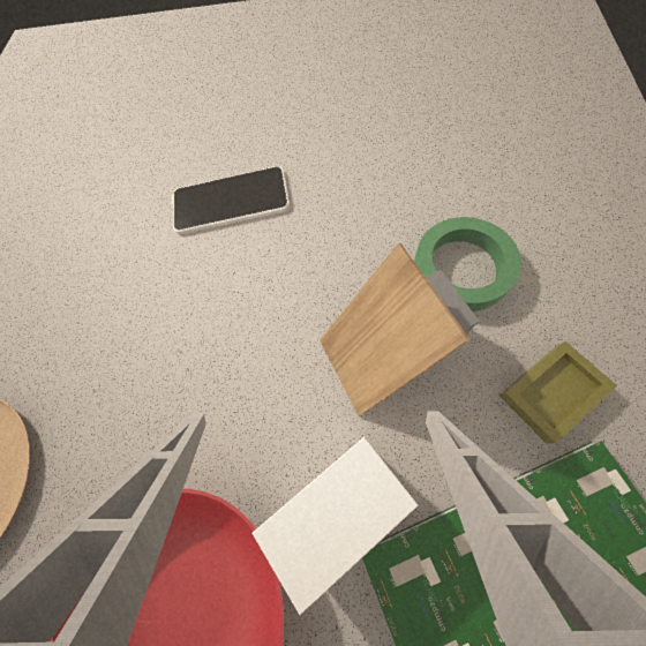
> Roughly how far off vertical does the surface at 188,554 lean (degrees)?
89
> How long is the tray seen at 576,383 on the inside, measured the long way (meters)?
0.07
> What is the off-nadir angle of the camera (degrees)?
22
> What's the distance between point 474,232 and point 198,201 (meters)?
0.36
